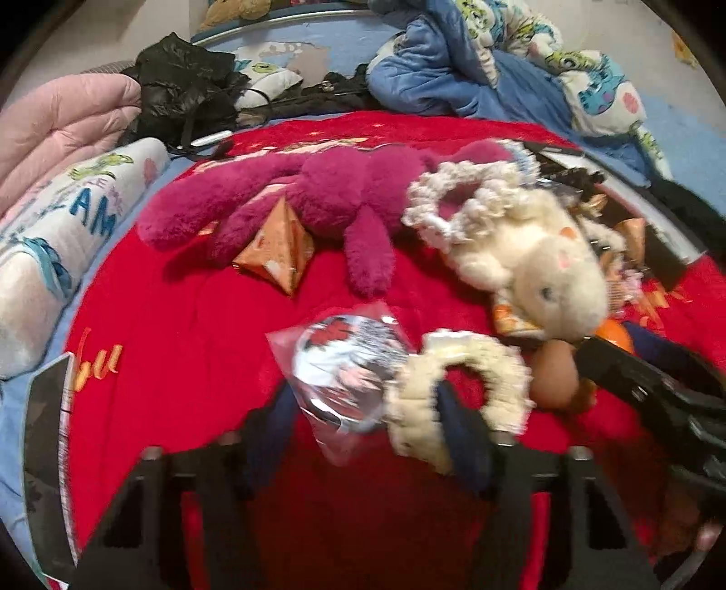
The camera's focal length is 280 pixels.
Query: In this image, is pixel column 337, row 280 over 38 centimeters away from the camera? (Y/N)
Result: N
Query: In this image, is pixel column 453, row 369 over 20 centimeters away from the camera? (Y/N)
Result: N
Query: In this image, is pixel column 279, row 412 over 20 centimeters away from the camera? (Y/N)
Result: N
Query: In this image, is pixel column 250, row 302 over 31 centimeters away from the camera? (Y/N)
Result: N
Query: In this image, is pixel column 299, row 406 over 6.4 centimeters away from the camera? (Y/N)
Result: Y
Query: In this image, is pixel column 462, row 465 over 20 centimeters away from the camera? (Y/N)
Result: N
